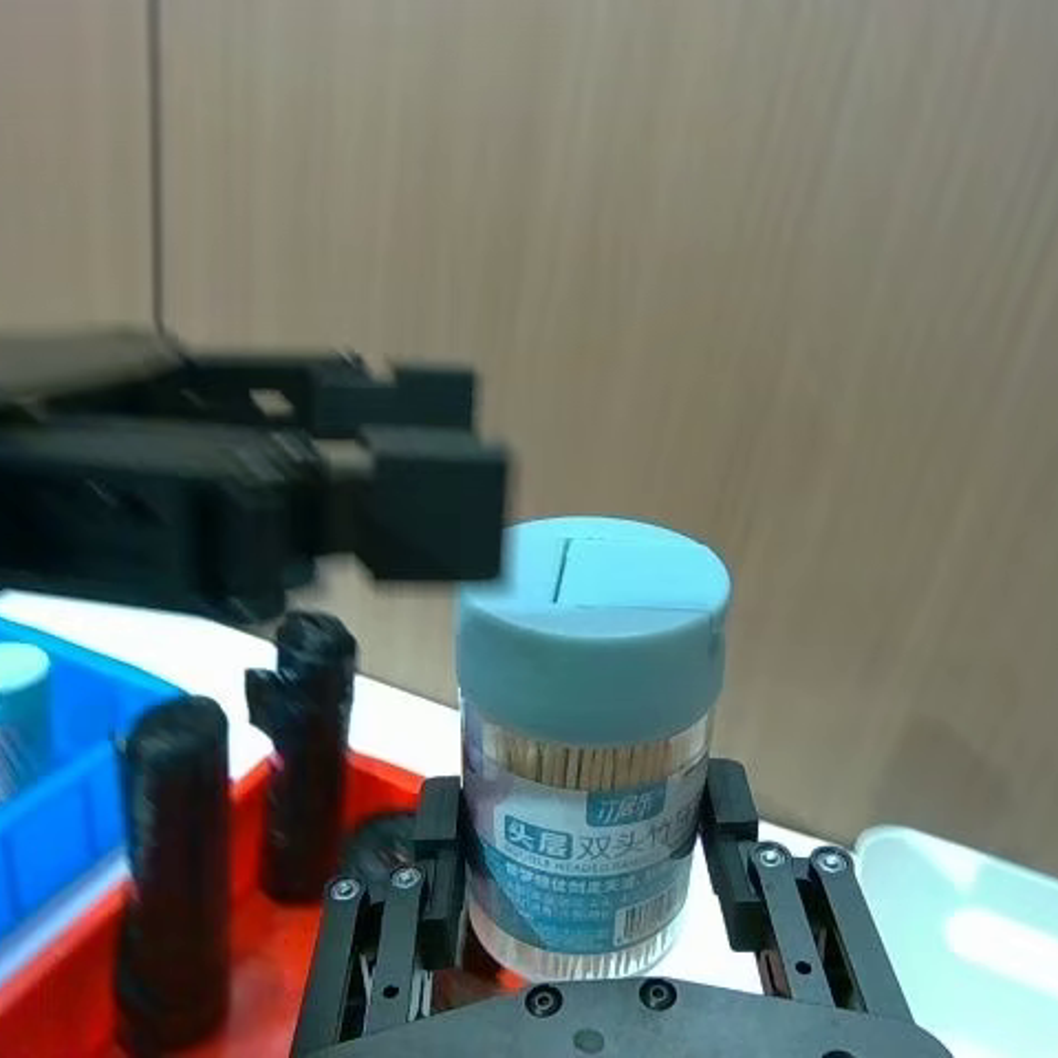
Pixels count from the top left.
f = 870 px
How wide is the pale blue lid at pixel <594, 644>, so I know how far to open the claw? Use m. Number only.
0.040
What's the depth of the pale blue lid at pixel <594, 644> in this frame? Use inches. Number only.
4.7
